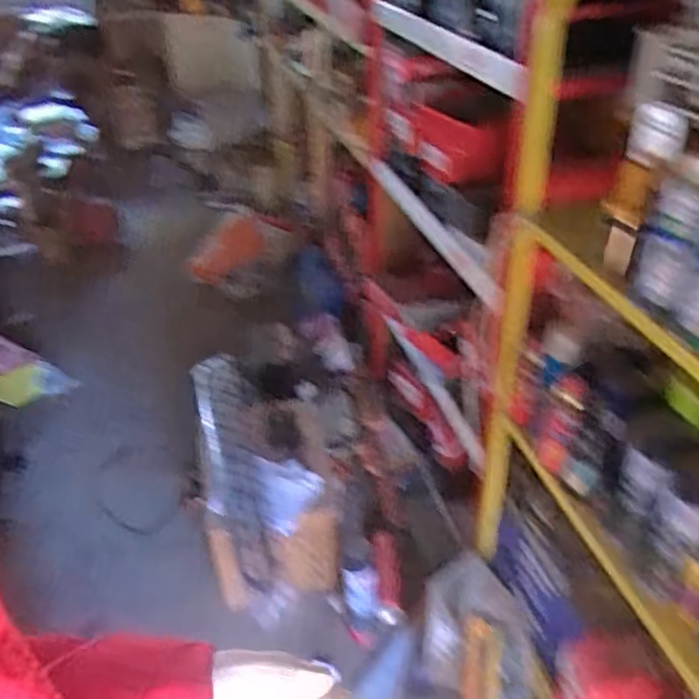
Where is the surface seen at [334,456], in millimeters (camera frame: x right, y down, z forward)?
(-42, 294, 1929)

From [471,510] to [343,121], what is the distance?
3.538 ft

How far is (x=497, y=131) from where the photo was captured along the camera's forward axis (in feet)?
3.73

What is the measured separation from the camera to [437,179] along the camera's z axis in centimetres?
140.3

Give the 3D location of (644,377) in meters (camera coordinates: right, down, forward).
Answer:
(0.442, 0.041, 1.055)

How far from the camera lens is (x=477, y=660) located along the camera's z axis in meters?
1.35

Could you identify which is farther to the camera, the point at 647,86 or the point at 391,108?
the point at 391,108

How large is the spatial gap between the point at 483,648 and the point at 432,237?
32.13 inches

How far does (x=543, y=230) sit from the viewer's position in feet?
3.43

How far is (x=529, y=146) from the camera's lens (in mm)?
1284

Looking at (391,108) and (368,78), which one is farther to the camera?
(368,78)

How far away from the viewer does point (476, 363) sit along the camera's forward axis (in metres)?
1.37

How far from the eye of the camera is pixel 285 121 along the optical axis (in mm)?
2536

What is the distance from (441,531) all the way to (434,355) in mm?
513

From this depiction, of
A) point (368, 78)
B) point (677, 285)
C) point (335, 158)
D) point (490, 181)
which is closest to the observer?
point (677, 285)

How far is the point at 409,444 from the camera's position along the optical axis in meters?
1.86

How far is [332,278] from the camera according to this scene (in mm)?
2446

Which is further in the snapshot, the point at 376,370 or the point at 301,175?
the point at 301,175

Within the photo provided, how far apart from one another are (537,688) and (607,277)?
86.3cm

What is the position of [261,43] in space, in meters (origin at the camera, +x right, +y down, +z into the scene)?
(-0.296, -1.029, 2.363)

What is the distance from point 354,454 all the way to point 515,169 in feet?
3.24

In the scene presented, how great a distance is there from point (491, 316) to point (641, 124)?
409 mm

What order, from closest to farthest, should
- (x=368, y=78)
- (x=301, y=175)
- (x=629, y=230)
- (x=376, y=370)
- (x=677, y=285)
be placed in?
(x=677, y=285) < (x=629, y=230) < (x=368, y=78) < (x=376, y=370) < (x=301, y=175)
